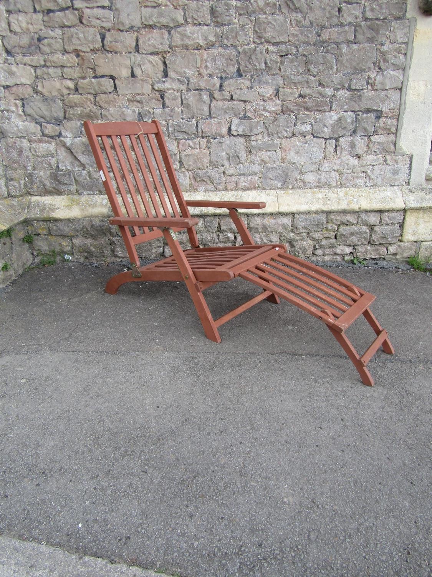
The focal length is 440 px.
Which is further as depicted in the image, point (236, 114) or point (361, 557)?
point (236, 114)

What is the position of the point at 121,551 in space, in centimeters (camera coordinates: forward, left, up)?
(152, 33, -92)

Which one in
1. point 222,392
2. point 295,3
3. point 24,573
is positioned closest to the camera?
point 24,573

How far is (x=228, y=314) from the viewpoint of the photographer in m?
2.84

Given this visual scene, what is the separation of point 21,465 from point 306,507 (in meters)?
1.21

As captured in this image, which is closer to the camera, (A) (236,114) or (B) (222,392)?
(B) (222,392)

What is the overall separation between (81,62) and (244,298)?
2405 millimetres

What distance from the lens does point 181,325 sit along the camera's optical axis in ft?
9.96

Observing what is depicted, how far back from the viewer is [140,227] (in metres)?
3.43

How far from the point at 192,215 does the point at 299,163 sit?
107cm

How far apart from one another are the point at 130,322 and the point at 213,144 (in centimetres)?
178

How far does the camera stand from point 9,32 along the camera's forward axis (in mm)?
3617

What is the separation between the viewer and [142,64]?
12.0 ft

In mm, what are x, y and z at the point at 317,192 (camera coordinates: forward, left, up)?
(3926, -913, 867)

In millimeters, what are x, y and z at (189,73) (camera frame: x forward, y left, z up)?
(3668, 226, 1809)

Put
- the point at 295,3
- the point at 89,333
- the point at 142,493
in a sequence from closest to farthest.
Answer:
the point at 142,493, the point at 89,333, the point at 295,3

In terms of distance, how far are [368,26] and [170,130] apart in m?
1.82

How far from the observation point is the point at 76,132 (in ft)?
12.6

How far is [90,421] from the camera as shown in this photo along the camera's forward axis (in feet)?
7.02

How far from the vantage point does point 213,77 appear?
367 cm

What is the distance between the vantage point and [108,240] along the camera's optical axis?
13.5ft

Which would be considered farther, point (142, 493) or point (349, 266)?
point (349, 266)

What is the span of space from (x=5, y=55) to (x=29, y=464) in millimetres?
3390
